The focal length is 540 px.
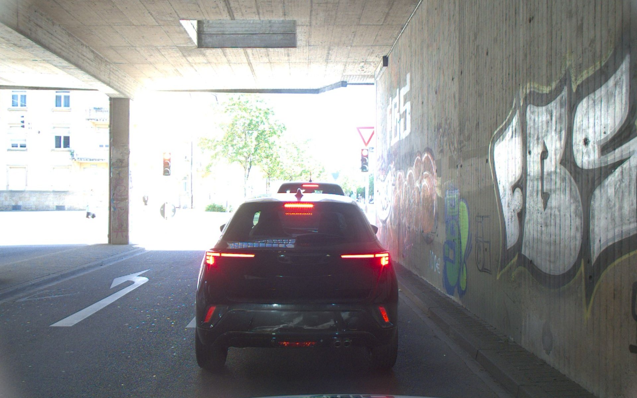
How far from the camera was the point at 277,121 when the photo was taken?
5702cm

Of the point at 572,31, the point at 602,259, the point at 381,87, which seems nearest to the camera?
the point at 602,259

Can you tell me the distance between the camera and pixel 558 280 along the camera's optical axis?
183 inches

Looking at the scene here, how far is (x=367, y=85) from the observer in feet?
55.2

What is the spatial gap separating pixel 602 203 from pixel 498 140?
7.05ft

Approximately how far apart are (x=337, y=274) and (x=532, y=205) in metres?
2.12

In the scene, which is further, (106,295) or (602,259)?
(106,295)

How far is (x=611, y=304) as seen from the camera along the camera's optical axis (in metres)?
3.84

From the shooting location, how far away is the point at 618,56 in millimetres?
3783

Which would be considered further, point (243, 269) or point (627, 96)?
point (243, 269)

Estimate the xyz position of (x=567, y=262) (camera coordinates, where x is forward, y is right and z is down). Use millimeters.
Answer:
(4490, 2040, 531)

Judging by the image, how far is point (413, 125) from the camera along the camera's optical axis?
1068 centimetres

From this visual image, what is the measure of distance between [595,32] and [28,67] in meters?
14.4

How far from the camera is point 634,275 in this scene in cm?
359

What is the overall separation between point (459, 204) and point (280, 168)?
209ft

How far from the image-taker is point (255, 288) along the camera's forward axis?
4.21 meters

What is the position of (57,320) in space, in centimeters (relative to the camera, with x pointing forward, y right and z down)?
(651, -324, 144)

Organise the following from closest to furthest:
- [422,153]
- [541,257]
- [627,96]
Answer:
[627,96], [541,257], [422,153]

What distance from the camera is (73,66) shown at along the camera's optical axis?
11600mm

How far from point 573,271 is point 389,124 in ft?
30.9

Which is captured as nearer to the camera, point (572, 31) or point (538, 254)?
point (572, 31)

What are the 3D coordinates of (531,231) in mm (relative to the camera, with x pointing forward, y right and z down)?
(5148, 1997, 326)

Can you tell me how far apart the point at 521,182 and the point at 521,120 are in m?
0.61
